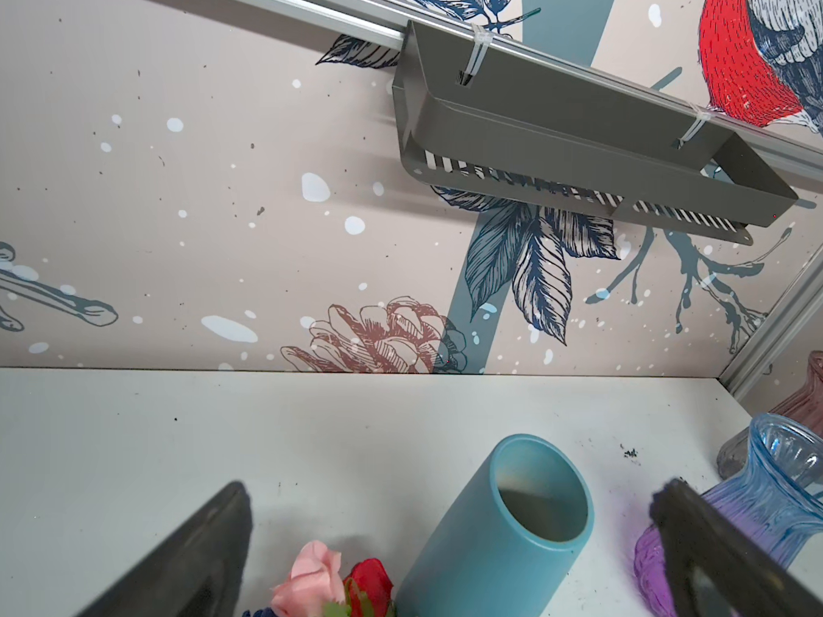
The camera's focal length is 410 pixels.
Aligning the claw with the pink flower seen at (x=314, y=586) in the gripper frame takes 97 mm to the left and 240 mm down.
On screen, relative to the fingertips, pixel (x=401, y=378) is higher.
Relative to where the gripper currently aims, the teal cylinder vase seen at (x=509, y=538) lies 35 mm to the right and 148 mm down.
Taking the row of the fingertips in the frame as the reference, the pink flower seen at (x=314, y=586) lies below it.
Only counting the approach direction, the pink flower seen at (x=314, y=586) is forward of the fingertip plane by 108 mm.
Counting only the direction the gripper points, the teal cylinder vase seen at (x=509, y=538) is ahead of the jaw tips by 82 mm.
